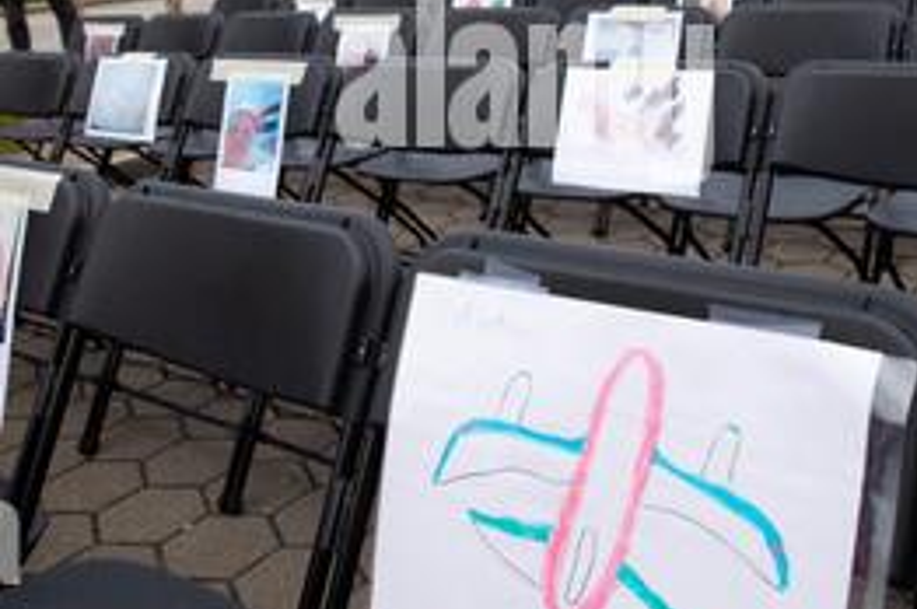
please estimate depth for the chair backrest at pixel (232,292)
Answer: The camera is 223.9 centimetres from the chair backrest at pixel (232,292).
